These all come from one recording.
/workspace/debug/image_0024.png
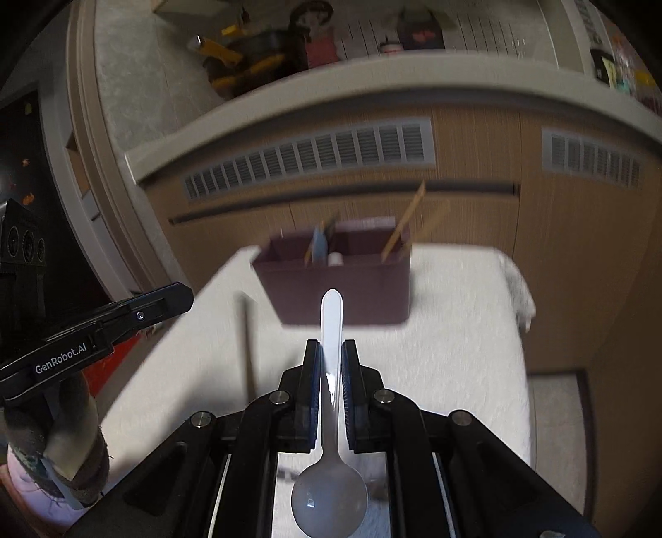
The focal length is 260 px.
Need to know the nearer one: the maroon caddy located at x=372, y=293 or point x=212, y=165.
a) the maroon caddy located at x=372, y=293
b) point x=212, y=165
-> a
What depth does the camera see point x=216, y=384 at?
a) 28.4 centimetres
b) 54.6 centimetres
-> a
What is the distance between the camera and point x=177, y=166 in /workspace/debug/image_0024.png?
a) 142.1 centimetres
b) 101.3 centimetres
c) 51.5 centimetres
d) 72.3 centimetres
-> c
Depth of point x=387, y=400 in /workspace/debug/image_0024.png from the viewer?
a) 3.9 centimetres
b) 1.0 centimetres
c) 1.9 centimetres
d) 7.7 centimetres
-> d
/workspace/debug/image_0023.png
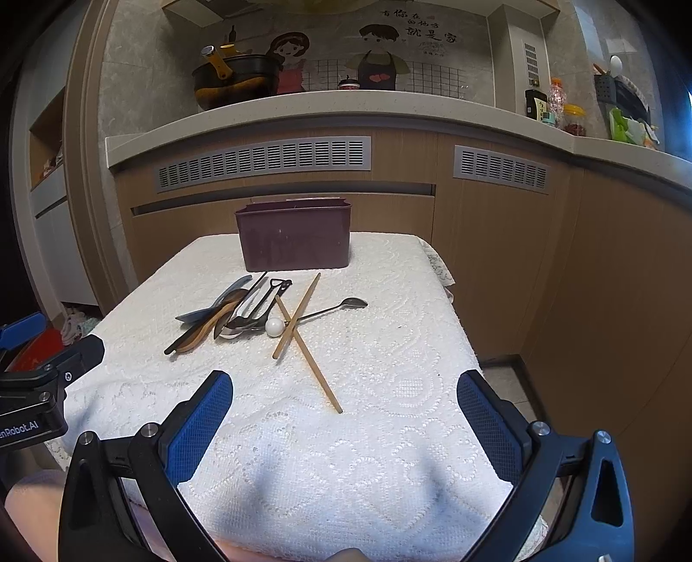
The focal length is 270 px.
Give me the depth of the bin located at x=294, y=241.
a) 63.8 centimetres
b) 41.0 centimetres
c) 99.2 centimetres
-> b
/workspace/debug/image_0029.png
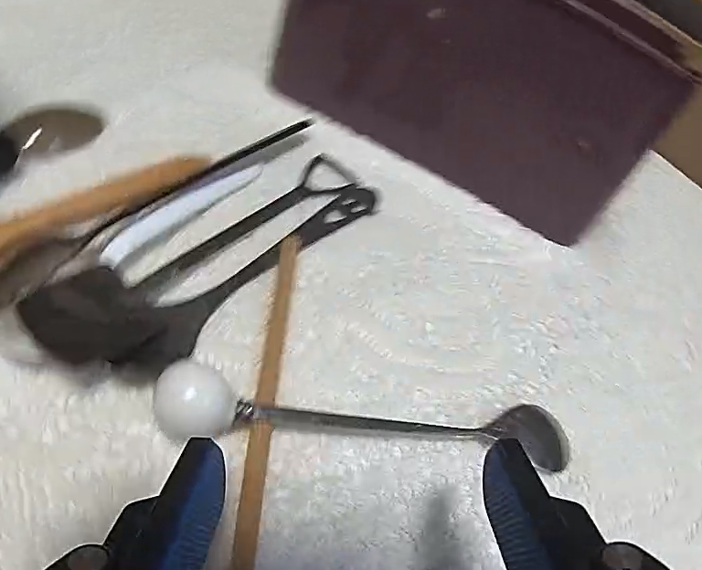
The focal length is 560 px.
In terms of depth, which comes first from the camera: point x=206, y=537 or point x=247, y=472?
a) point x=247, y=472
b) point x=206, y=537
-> b
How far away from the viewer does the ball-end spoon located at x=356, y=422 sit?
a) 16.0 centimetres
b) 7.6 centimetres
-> a
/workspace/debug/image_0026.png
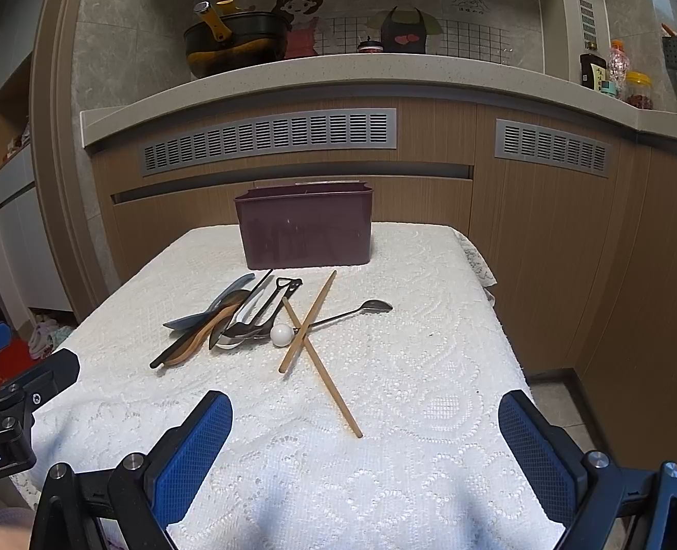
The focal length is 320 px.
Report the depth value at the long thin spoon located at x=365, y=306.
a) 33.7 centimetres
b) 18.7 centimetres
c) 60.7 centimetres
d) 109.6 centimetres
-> a
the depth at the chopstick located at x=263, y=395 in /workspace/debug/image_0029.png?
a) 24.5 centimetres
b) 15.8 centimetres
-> b
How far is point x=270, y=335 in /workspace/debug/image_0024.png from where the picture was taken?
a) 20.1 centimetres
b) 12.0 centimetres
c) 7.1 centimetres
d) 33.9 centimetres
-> d
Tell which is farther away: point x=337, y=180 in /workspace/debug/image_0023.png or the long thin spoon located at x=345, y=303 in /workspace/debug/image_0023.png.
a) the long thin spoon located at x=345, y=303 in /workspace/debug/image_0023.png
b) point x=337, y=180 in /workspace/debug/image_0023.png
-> b
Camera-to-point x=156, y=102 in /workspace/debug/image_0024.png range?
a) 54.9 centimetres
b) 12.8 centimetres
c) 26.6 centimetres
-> a
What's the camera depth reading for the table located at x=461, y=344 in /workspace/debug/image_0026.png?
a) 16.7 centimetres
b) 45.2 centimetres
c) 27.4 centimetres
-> c
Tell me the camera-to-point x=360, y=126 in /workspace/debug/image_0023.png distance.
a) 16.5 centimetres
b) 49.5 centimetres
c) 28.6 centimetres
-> b
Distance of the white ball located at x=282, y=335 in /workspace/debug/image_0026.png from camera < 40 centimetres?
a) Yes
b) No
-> a
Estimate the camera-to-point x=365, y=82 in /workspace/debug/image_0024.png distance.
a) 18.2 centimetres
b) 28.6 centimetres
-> b
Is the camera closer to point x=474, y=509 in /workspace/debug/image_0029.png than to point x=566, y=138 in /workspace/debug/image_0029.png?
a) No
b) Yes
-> b
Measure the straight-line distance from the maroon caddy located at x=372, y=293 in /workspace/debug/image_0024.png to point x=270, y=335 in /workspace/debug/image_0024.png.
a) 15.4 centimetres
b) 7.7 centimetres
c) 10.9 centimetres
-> a
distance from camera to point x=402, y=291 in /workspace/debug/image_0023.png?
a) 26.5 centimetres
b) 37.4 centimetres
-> b
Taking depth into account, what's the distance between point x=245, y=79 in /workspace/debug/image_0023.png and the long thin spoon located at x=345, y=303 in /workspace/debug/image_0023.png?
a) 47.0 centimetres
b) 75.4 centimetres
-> b
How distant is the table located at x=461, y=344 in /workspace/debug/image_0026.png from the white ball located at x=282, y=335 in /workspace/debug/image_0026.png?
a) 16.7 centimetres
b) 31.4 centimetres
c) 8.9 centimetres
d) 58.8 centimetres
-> a
